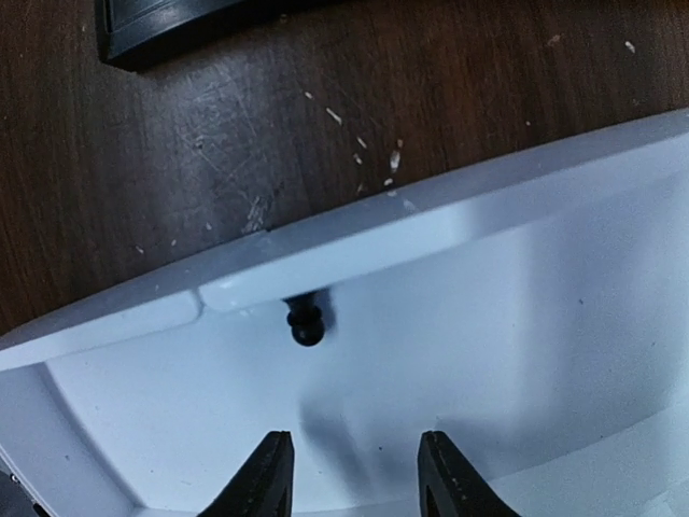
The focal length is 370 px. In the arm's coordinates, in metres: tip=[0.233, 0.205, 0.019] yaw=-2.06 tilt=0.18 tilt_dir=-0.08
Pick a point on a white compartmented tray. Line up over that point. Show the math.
White compartmented tray: at (506, 298)
Spot straight below the gripper: (358, 430)
Offset right in the picture ≈ 0.038 m
Offset up in the picture ≈ 0.043 m
Picture right, in the arm's axes = (cos(yaw), sin(yaw)) = (cos(-2.06), sin(-2.06)) = (-0.470, -0.883)
Picture up, in the arm's axes = (-sin(yaw), cos(yaw)) = (0.883, -0.470)
Move = offset right × picture right + offset up × picture up = 0.038 × (-0.470, -0.883) + 0.043 × (0.883, -0.470) = (0.020, -0.054) m
Target = tip + move = (0.233, 0.205) + (0.020, -0.054) = (0.253, 0.151) m
Distance to move = √(0.020² + (-0.054)²) = 0.058 m
Lined up already (within 0.02 m)? 0.058 ≥ 0.02, so no
